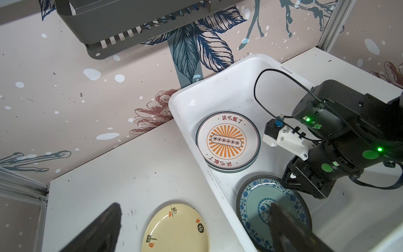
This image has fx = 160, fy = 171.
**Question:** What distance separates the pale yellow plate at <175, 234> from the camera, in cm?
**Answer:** 36.8 centimeters

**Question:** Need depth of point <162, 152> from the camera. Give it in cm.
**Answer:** 49.4 centimeters

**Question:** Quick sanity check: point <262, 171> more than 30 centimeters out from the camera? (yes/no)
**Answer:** yes

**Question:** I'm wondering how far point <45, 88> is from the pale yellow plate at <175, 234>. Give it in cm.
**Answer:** 43.2 centimeters

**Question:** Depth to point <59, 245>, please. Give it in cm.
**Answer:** 38.4 centimeters

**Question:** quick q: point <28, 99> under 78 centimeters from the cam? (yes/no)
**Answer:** yes

